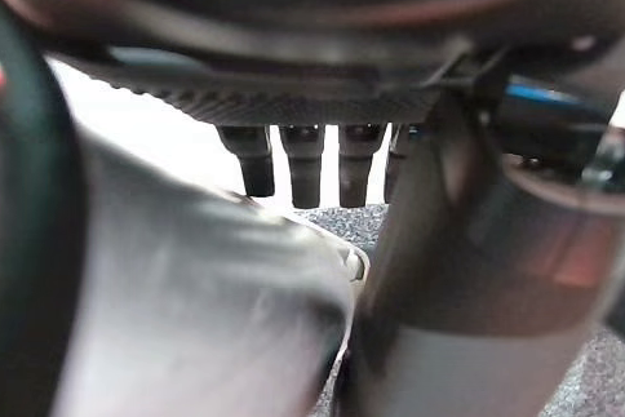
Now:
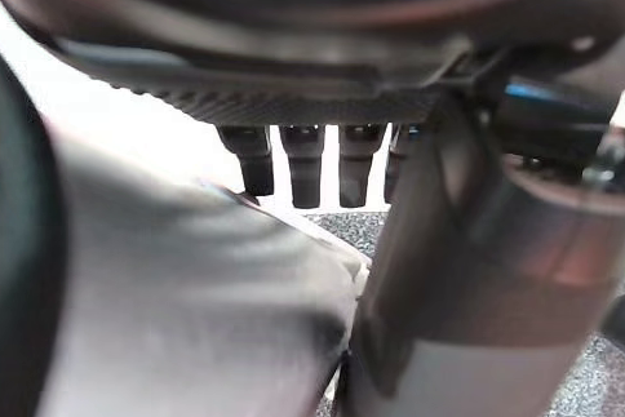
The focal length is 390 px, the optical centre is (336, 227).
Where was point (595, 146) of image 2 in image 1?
on the gripper
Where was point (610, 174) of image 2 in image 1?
on the gripper
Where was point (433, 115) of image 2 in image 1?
on the gripper
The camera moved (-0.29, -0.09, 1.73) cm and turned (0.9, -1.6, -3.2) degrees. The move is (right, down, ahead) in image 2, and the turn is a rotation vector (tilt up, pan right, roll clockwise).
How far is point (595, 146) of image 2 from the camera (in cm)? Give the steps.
Same point in image 1: it moves with the camera, so can't triangulate
Depth: about 5.8 cm
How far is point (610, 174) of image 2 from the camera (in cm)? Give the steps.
Same point in image 1: it moves with the camera, so can't triangulate
Depth: about 5.8 cm
